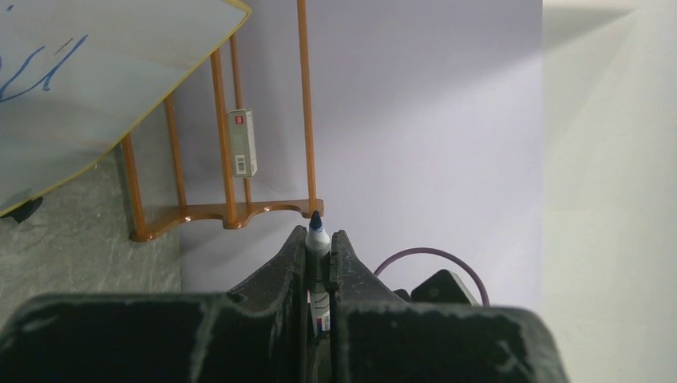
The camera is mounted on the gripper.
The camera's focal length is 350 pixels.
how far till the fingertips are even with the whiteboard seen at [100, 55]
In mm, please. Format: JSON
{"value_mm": 87}
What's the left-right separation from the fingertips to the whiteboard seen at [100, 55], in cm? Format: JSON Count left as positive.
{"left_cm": 12.0}
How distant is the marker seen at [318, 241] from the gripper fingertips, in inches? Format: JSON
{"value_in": 1.1}
